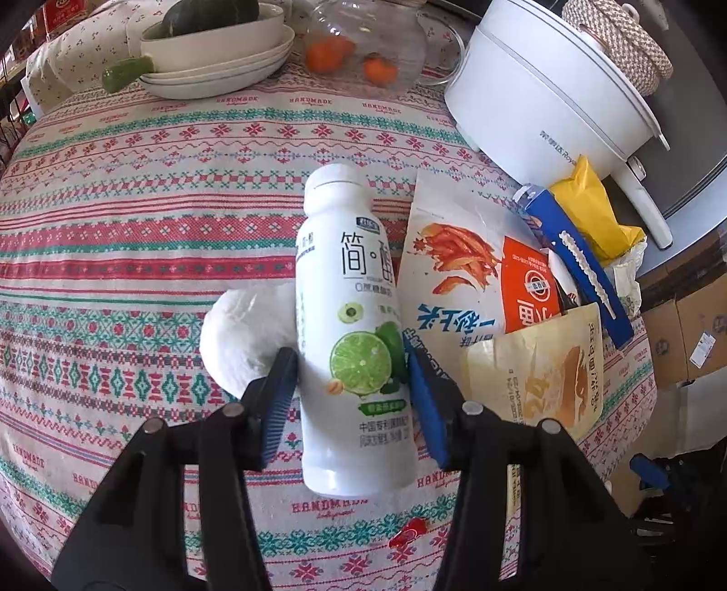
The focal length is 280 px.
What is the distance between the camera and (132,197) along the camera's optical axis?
0.143 m

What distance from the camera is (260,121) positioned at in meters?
0.193

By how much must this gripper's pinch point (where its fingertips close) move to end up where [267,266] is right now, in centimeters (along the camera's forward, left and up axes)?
(2.2, 4.8, 4.7)

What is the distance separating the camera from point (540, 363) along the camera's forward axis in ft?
0.388

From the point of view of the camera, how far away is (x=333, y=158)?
0.195 meters

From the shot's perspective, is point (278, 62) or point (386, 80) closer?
point (278, 62)

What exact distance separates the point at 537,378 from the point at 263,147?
0.234m

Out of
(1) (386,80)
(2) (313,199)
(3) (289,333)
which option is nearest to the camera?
(3) (289,333)

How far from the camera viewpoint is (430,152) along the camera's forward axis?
0.745ft

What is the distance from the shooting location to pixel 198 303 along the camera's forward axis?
134 mm

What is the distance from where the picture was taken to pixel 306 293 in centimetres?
11.1

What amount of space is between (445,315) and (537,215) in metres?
0.106

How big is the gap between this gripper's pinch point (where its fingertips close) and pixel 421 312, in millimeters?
45

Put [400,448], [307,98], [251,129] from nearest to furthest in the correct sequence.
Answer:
[400,448] → [251,129] → [307,98]

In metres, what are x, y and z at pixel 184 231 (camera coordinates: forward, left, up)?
(0.145, 0.102, 0.034)

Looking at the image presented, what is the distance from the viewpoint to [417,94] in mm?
265

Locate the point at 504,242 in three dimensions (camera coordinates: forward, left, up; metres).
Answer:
(0.170, -0.105, 0.031)

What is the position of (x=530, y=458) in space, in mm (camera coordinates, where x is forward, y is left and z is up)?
(57, -52, -49)

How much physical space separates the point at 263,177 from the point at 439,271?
13.1 centimetres

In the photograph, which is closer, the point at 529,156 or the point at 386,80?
the point at 529,156

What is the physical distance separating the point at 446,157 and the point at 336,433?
0.243 metres

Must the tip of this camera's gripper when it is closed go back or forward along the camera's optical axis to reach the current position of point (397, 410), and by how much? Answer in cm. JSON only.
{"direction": "back", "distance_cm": 3.7}

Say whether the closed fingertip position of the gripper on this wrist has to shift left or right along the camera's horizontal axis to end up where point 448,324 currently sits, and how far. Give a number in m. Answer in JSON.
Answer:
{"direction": "right", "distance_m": 0.052}

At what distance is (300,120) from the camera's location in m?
0.205

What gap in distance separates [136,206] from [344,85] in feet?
0.759

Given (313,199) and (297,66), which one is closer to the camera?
(313,199)

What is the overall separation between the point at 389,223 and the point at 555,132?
0.175m
